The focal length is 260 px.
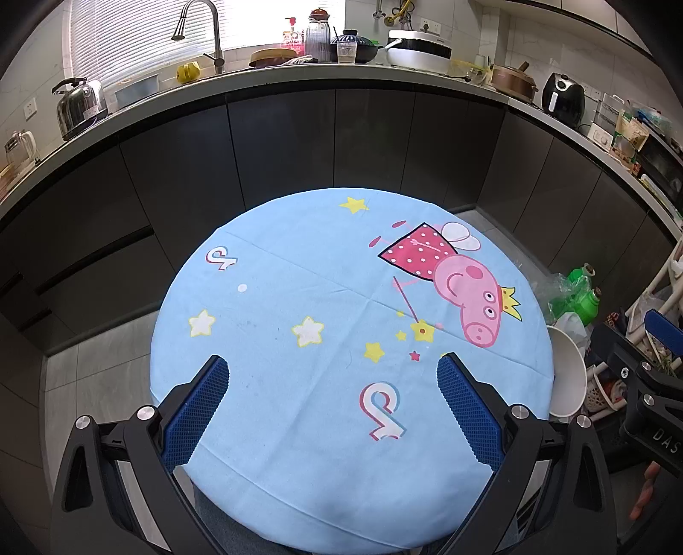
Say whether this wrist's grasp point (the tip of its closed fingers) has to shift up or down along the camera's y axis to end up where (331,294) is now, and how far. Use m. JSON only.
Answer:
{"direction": "up", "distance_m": 0.026}

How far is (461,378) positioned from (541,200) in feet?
4.82

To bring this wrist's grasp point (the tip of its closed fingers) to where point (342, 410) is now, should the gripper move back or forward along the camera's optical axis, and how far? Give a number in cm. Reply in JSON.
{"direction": "forward", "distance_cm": 10.9}

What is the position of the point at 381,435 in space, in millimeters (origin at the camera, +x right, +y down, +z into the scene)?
(45, 143, 223)

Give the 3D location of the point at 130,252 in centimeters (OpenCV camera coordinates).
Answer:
(-72.2, -12.3, 71.6)

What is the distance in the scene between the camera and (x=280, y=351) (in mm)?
280

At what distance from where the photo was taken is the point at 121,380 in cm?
74.9

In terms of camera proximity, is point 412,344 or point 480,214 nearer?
point 412,344

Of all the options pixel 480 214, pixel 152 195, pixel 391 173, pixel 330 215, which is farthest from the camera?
pixel 480 214

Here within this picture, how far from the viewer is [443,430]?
0.22 meters

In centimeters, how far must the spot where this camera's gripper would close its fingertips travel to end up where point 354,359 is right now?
15.4

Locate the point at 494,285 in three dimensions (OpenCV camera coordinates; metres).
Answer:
(0.241, -0.003, 0.344)

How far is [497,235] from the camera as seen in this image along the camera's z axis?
133.5 cm

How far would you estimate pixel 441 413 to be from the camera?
23.4cm

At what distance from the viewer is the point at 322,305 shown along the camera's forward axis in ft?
1.05

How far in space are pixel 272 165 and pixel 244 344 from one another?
2.219ft

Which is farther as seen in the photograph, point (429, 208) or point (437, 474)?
point (429, 208)

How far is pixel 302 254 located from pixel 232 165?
538 mm

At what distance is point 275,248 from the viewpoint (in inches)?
15.09

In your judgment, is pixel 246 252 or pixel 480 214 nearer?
pixel 246 252

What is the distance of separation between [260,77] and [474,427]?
0.82 m

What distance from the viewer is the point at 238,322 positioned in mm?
301

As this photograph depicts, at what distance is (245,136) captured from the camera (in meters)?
0.66

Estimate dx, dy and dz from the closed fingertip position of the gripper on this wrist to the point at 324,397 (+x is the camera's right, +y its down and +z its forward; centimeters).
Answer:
(-1.1, 7.6, 11.8)

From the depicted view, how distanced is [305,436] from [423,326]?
184mm

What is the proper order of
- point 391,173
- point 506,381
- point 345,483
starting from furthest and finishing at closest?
point 391,173 → point 506,381 → point 345,483

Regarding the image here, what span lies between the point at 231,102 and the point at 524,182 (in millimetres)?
1410
